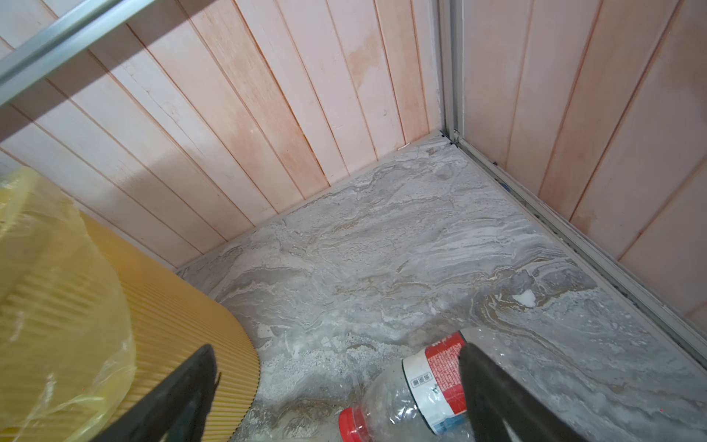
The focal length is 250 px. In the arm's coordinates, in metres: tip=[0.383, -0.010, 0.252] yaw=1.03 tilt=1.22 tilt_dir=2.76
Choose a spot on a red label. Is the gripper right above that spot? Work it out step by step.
Red label: at (417, 391)
Spot straight below the gripper: (420, 414)
Gap right in the picture ≈ 0.000 m
Gap up in the picture ≈ 0.015 m
Picture right, in the arm's axes = (cos(yaw), sin(yaw)) = (cos(1.03), sin(1.03)) = (0.515, 0.857)
Picture up, in the arm's axes = (-sin(yaw), cos(yaw)) = (-0.857, 0.515)
Move = gap right × picture right + gap up × picture up = 0.000 × (0.515, 0.857) + 0.015 × (-0.857, 0.515) = (-0.013, 0.008) m
Target = tip + move = (0.383, -0.010) + (-0.013, 0.008) = (0.370, -0.002) m
Length of the move = √((-0.013)² + 0.008²) = 0.015 m
Lined up (within 0.02 m)? 0.015 < 0.02, so yes
